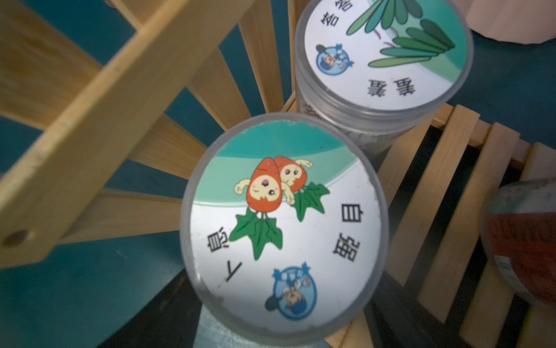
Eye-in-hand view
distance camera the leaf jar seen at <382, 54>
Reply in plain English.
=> Looks like 9.0 cm.
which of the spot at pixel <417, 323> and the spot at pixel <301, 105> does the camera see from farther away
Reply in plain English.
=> The spot at pixel <301, 105> sits farther back.
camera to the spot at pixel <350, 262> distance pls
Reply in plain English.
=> It's 7.0 cm away.
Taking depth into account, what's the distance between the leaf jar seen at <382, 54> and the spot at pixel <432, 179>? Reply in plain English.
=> approx 12.5 cm
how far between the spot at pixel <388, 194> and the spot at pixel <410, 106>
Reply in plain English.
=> approx 9.9 cm
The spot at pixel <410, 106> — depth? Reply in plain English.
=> Close to 8.2 cm.
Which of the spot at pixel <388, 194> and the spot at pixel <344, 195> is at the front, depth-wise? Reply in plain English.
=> The spot at pixel <344, 195> is nearer.
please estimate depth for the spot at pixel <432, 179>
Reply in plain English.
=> Roughly 16.3 cm from the viewpoint.
